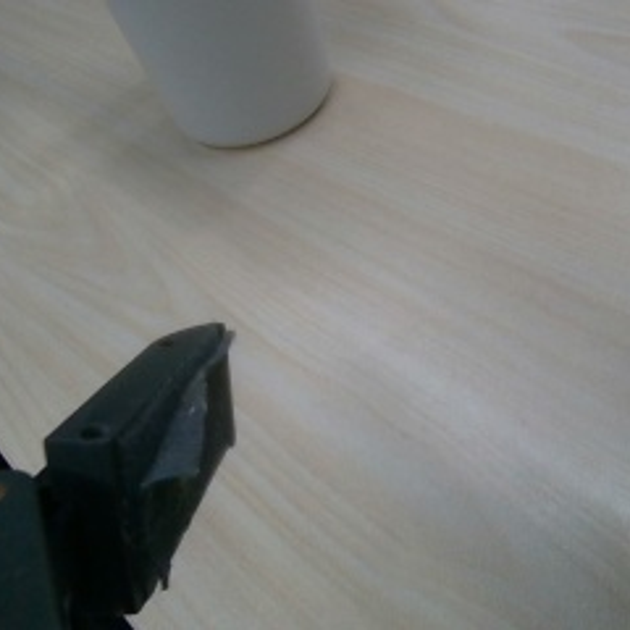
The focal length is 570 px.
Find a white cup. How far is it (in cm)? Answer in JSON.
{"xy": [232, 59], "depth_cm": 19.7}
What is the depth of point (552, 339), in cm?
15.9
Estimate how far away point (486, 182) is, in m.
0.199
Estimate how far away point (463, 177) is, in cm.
20.3
